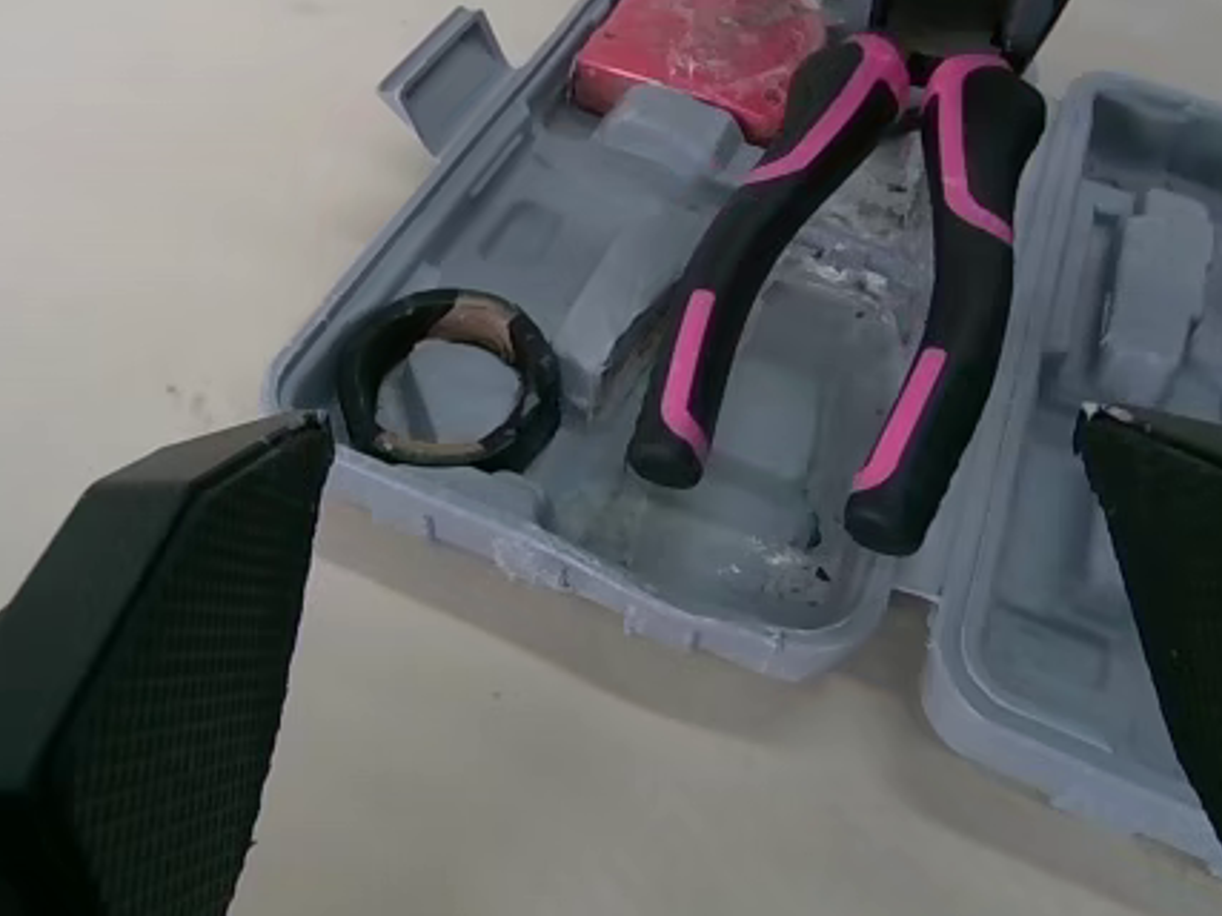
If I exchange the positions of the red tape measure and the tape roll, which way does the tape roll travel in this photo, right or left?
Right.
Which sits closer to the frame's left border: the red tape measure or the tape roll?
The tape roll.
